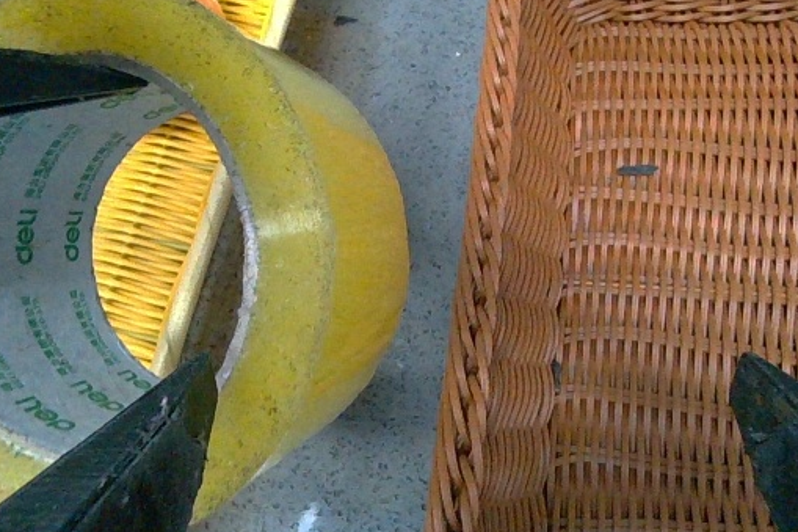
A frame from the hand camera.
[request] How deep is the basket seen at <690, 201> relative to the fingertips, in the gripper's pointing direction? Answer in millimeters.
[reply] 152
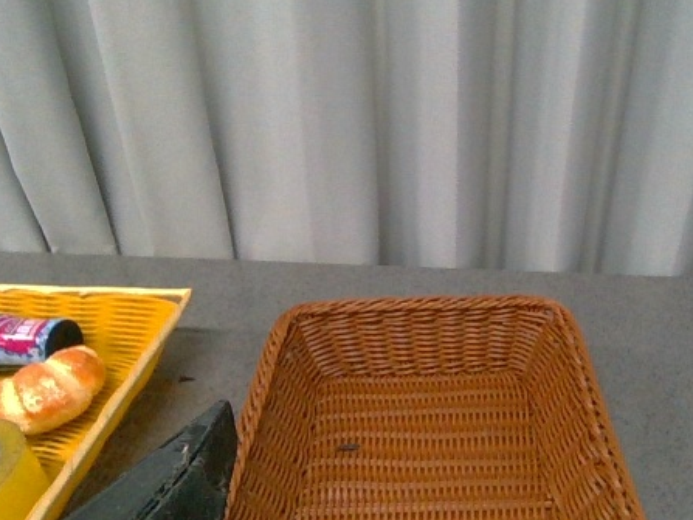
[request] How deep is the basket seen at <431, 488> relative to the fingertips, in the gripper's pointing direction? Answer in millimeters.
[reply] 214
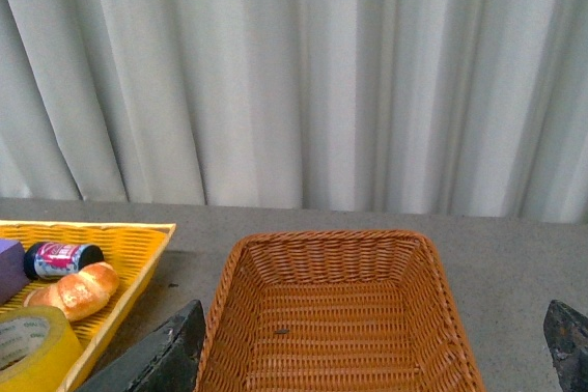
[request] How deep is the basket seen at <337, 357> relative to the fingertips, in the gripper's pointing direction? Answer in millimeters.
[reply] 214
